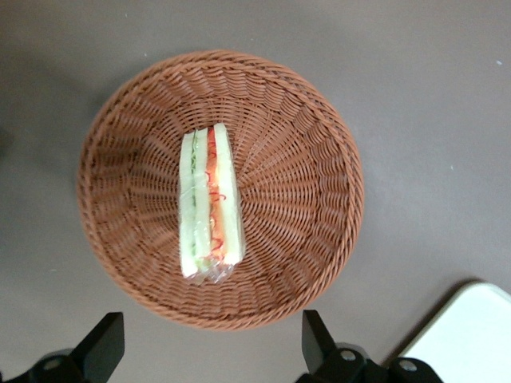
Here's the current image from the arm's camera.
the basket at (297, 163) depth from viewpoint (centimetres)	34
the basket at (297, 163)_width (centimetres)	29
